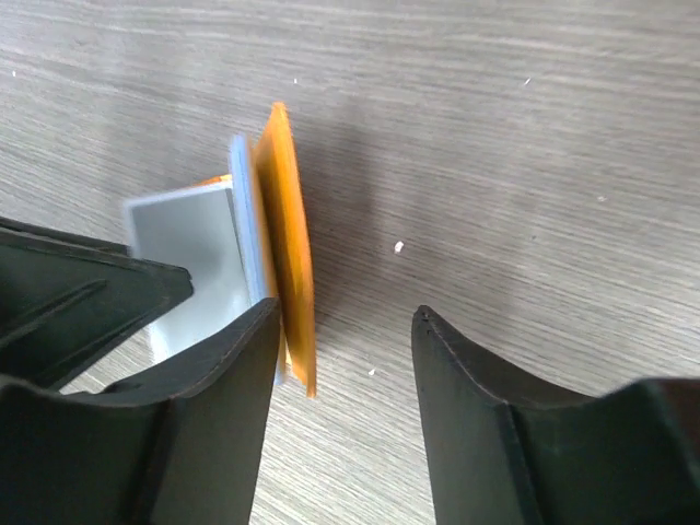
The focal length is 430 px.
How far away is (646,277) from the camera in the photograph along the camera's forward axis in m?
0.15

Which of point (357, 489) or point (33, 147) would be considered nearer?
point (357, 489)

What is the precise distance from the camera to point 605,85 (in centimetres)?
15.3

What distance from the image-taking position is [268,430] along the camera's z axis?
0.24m

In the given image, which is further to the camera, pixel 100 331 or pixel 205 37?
pixel 205 37

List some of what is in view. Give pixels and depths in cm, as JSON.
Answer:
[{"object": "orange cover", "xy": [290, 263], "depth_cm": 15.3}]

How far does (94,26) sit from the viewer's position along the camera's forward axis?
0.864 ft

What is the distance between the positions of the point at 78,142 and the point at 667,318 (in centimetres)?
33.6

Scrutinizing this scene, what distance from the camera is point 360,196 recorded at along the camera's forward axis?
0.653 ft

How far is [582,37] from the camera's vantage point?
6.09 inches

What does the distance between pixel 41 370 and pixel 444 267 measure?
158 mm

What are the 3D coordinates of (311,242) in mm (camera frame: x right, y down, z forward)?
(-20, -10, 212)

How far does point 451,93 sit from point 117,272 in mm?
152

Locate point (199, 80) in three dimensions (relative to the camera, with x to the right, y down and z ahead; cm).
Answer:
(-8.3, -9.9, 23.2)

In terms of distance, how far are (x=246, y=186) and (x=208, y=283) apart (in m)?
0.10

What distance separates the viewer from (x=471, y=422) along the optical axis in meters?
0.08

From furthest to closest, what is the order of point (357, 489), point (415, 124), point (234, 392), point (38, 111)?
point (38, 111)
point (357, 489)
point (415, 124)
point (234, 392)

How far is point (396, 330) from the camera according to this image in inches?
7.79
